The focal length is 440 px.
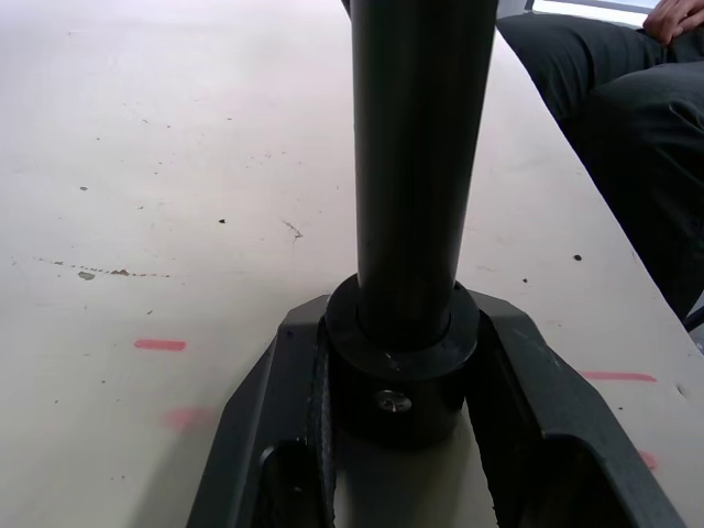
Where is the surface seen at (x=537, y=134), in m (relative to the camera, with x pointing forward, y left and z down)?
(0.189, -0.082, -0.057)

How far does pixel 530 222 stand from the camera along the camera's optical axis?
14.5cm

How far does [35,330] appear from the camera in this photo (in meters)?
0.10

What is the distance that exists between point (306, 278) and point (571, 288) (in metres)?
0.08

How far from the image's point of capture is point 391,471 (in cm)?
8.4

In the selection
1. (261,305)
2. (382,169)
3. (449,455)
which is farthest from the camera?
(261,305)

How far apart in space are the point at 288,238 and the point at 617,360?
0.09 meters

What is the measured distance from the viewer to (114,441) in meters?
0.09

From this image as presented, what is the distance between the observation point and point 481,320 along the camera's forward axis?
0.08 m

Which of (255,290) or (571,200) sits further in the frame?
(571,200)

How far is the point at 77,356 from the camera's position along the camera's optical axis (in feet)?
0.32

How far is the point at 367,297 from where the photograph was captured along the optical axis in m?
0.07

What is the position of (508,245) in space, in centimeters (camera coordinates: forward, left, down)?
(13.5, -4.9, -0.6)

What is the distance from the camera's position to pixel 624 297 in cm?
12.3

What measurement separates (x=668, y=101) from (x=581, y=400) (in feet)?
1.54

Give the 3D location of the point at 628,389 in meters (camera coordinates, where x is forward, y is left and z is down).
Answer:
(0.102, -0.066, 0.030)

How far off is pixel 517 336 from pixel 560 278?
0.219ft

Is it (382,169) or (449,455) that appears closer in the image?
(382,169)

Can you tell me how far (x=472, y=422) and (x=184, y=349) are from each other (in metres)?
0.07

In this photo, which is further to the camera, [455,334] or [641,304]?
[641,304]

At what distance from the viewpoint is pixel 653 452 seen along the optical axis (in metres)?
0.09

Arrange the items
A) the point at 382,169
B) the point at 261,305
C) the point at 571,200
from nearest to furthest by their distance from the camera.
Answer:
the point at 382,169
the point at 261,305
the point at 571,200
